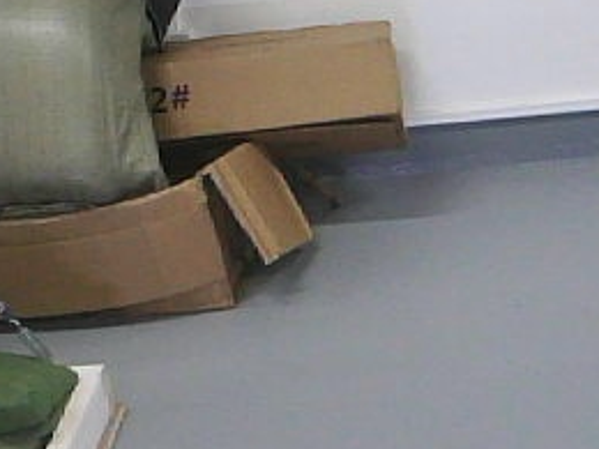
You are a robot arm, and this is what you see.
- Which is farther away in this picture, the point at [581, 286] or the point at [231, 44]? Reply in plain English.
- The point at [231, 44] is farther.
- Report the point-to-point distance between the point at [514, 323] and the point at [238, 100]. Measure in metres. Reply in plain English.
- Estimated: 0.68 metres.
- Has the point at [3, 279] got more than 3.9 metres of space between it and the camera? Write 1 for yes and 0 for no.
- 0
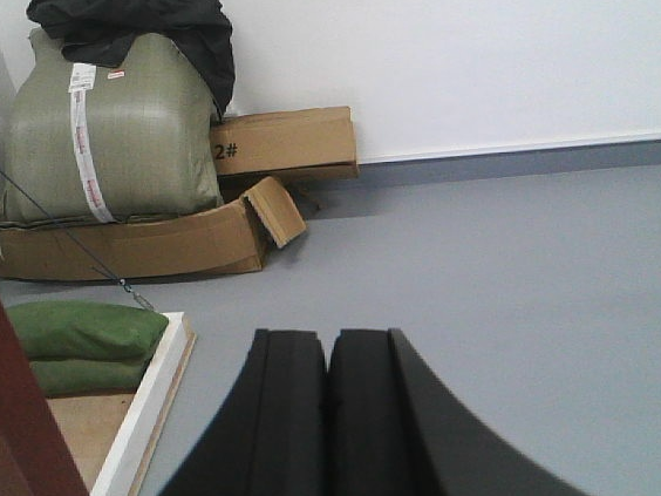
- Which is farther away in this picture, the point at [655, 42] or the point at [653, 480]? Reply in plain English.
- The point at [655, 42] is farther.
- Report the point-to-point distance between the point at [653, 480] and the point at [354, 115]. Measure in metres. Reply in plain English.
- Estimated: 1.49 metres.
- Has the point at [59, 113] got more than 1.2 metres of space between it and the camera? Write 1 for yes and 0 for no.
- 1
